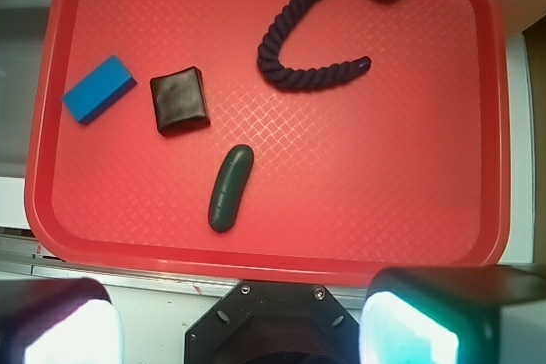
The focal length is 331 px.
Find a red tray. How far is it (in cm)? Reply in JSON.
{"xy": [407, 204], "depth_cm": 28.2}
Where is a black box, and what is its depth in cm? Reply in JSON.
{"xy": [179, 100], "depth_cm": 28.1}
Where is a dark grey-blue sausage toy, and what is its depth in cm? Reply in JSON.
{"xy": [230, 188], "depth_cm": 26.8}
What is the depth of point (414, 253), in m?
0.276
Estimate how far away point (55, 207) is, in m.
0.288
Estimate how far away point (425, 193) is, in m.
0.282
